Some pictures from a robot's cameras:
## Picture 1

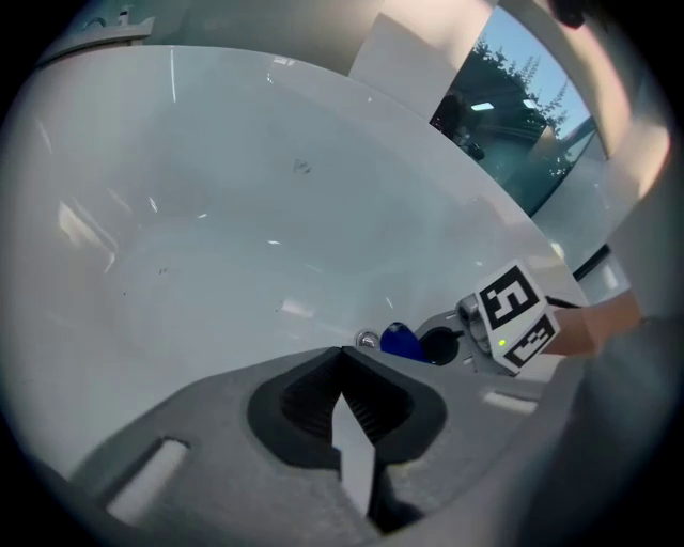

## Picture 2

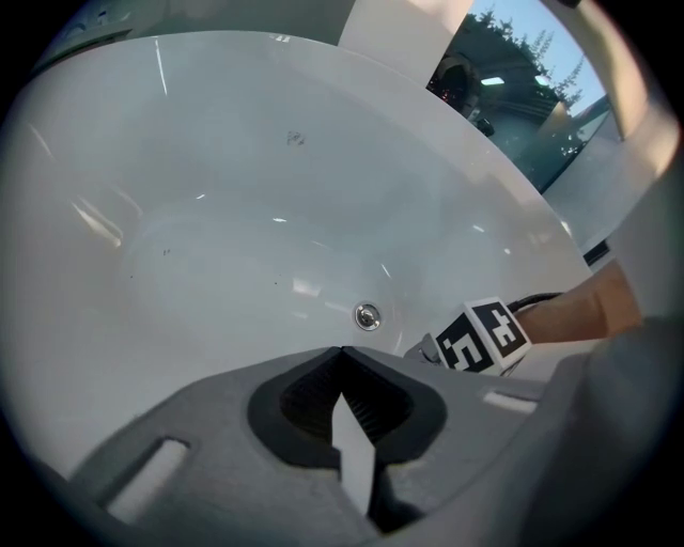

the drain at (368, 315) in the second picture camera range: 415 mm
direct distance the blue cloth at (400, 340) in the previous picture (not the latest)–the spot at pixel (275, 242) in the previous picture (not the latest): 322 mm
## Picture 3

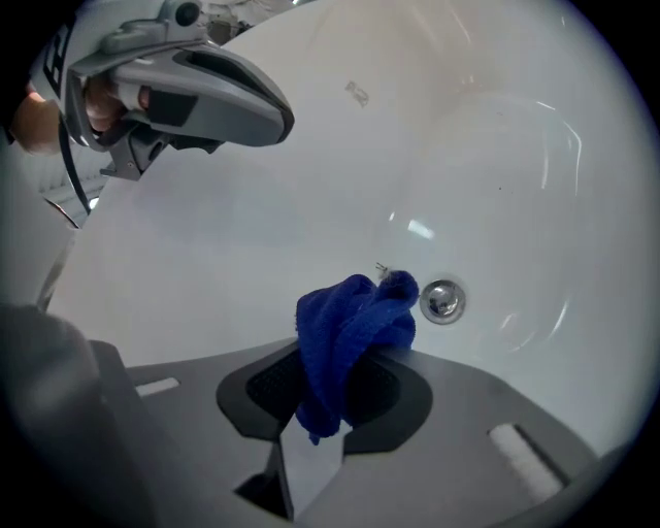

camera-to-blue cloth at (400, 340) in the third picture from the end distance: 209 mm
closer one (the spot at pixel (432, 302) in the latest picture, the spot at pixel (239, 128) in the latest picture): the spot at pixel (239, 128) in the latest picture
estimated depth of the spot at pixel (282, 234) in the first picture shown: 354 mm
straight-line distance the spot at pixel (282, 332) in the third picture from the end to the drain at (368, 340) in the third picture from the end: 215 mm
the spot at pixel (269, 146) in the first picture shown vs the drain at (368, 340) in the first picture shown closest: the spot at pixel (269, 146) in the first picture shown
